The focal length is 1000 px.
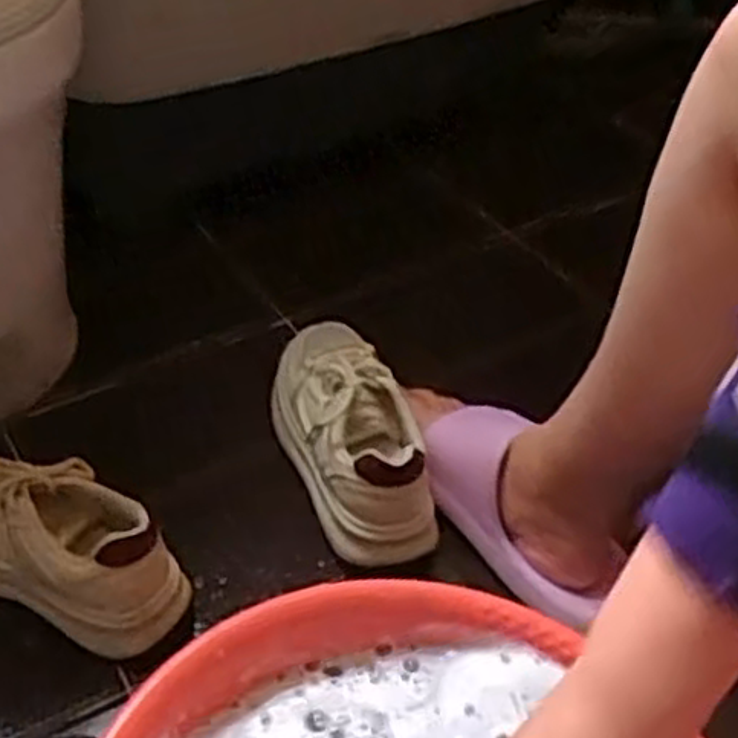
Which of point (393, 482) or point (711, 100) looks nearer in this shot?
point (711, 100)

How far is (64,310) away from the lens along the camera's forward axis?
2.816 ft

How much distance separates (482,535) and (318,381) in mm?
178

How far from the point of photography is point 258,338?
101.4 centimetres

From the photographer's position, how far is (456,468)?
2.688ft

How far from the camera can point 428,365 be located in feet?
3.501

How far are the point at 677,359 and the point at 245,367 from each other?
494mm

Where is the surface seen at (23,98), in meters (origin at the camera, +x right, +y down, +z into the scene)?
(-0.235, -0.184, 0.651)

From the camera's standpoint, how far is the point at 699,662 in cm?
36.9

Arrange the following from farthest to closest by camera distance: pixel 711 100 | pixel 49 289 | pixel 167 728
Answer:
1. pixel 49 289
2. pixel 167 728
3. pixel 711 100

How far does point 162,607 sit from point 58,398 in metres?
0.295

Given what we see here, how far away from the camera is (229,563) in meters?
0.988

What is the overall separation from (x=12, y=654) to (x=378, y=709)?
301mm

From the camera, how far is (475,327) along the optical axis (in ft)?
3.534

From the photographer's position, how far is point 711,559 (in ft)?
1.176

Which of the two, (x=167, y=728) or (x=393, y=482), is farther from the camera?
(x=393, y=482)

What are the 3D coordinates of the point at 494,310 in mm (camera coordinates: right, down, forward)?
(130, -63, 1079)

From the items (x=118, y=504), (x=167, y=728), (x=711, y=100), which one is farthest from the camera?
(x=118, y=504)

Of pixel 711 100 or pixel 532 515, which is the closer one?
pixel 711 100

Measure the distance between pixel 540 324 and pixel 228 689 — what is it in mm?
587

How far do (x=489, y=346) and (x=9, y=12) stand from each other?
627 mm

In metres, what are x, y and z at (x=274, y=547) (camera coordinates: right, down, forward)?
(-0.096, 0.175, 1.003)

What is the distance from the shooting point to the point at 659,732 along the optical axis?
373mm
